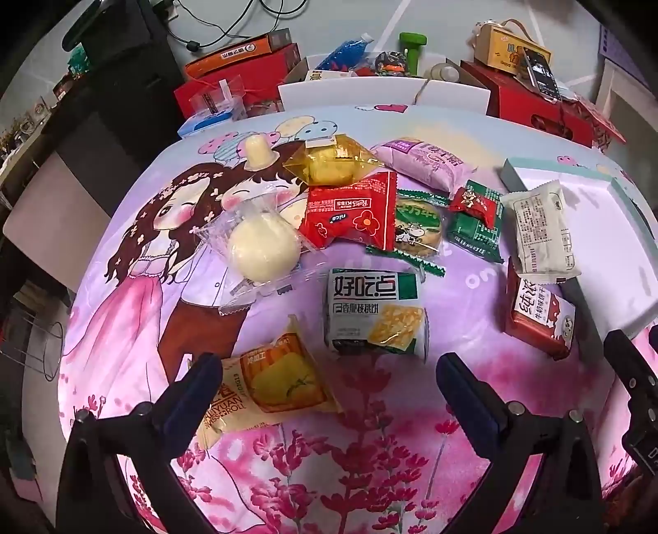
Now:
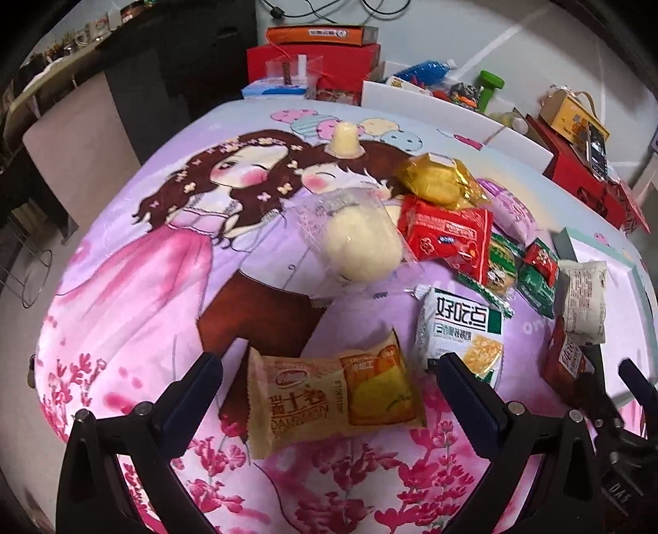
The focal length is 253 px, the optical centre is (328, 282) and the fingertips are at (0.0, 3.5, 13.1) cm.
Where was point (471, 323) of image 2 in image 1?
[377, 294]
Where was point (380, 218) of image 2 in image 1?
[265, 220]
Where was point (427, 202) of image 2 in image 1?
[323, 186]
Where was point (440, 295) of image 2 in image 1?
[338, 274]
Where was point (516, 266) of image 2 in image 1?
[442, 218]
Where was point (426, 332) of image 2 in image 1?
[329, 314]
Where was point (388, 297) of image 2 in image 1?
[295, 290]
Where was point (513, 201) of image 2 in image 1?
[428, 152]
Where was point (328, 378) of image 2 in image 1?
[229, 372]
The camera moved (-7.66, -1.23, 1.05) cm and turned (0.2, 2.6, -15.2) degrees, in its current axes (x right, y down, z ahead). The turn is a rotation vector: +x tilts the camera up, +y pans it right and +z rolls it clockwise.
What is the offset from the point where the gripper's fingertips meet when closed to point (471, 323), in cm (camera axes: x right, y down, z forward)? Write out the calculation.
Match in image 1: (377, 294)
Lens distortion: too large to triangulate
Depth ≈ 15.2 cm
Right of the camera ≈ 9.8 cm
Down from the camera ≈ 2.8 cm
Offset = (right, down, depth) − fingertips = (9.8, 2.8, 15.2) − (0.0, 3.5, 13.1) = (9.8, -0.7, 2.1) cm
If I closed now, would that point be between the fingertips? no
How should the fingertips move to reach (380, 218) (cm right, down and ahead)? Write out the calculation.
Match in image 1: (265, 220)
Lens distortion: small
Corrected for the turn = (265, 220) rotated by (-0.2, -2.6, 15.2) degrees = (272, 204)
Shift in x = 272 − 380 = -108 px
Pixels from centre = 272 − 328 = -56 px
Depth = (focal length × move right − pixels from centre × move ahead) ÷ shift = (253 × (-7.66) − (-56) × 1.05) ÷ (-108) = (-1937.98 − (-58.8)) ÷ (-108) = -1879.18 ÷ (-108) = 17.4 cm
Right of the camera ≈ 3.7 cm
Down from the camera ≈ -4.6 cm
Offset = (right, down, depth) − fingertips = (3.7, -4.6, 17.4) − (0.0, 3.5, 13.1) = (3.7, -8.1, 4.3) cm
If I closed now, would that point be between the fingertips? no
